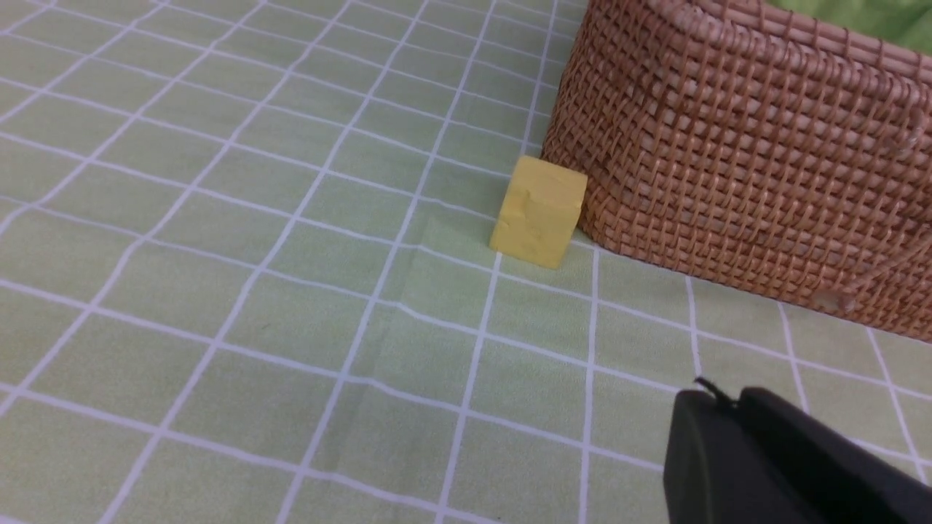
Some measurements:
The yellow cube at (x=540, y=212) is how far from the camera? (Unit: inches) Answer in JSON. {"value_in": 11.5}
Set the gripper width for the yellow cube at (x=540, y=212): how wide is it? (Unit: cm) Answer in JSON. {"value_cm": 3.4}
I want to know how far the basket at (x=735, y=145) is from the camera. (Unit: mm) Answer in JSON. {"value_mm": 281}
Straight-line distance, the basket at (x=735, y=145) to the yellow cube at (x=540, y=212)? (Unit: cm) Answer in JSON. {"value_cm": 8.7}
